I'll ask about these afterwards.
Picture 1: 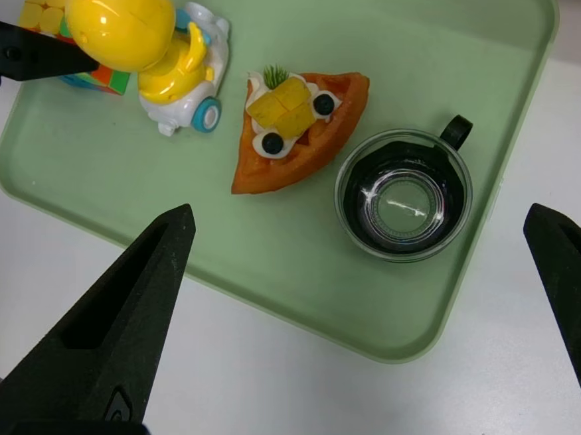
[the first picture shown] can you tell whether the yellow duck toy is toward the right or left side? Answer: Left.
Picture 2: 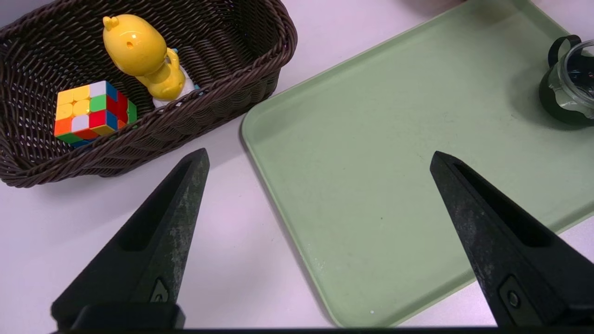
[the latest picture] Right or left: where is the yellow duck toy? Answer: Left.
